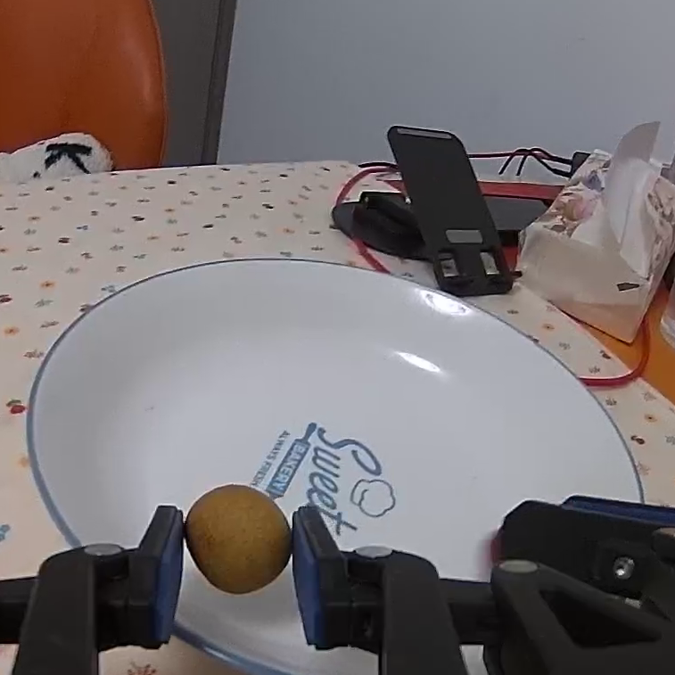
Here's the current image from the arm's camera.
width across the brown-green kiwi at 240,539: 0.9 inches
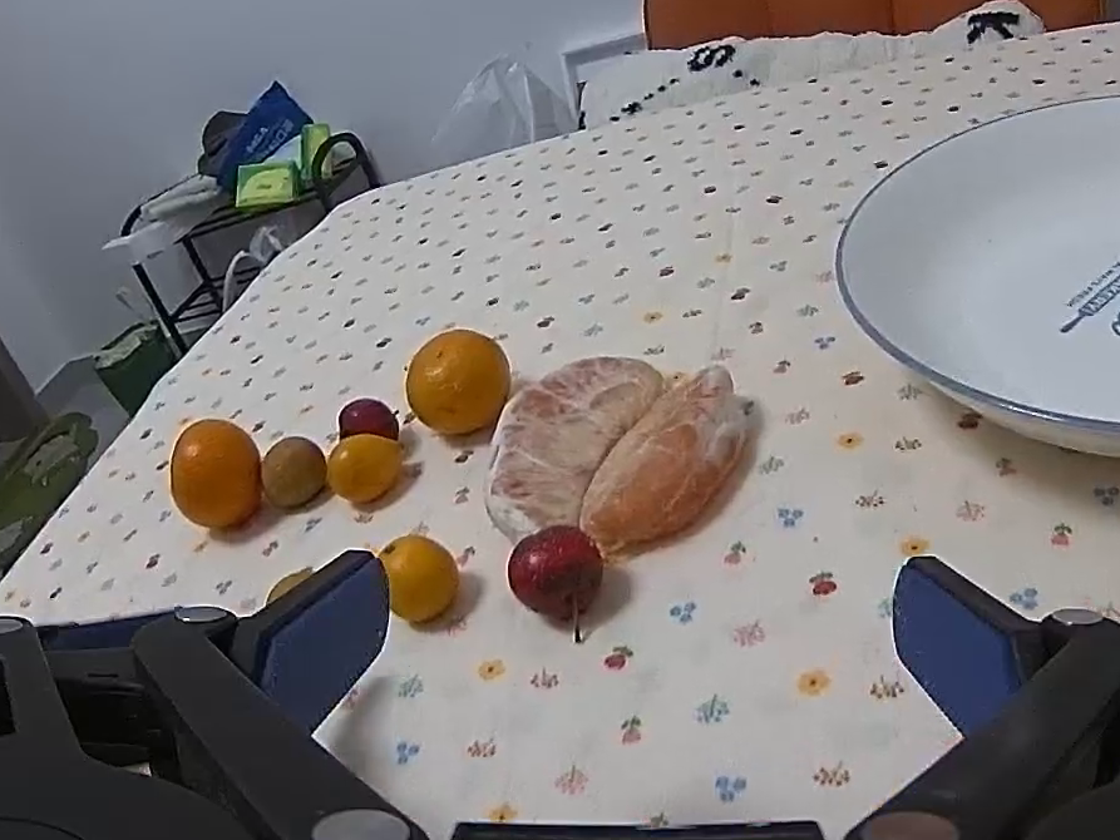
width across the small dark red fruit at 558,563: 1.0 inches
